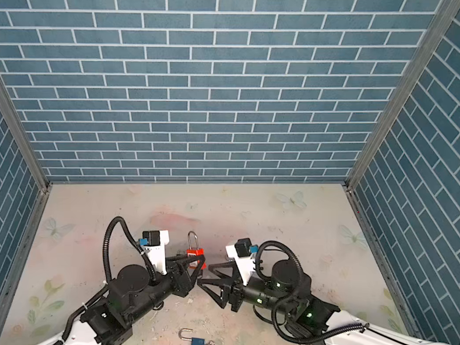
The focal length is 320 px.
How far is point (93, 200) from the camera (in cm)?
119.5
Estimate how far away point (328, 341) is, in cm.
57.3
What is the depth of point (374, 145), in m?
1.131
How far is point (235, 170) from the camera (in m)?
1.236
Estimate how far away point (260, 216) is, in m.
1.139
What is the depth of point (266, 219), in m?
1.136
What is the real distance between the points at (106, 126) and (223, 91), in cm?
40.0
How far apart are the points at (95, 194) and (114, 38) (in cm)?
55.2
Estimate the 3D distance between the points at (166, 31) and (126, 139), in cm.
38.1
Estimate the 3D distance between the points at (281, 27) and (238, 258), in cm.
61.7
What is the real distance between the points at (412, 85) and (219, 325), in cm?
89.3
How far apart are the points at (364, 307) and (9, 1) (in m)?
1.240
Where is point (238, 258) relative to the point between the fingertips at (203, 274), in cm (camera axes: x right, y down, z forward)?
6.8, -4.8, -7.5
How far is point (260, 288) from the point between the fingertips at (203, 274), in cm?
13.6
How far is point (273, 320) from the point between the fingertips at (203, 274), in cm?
18.4
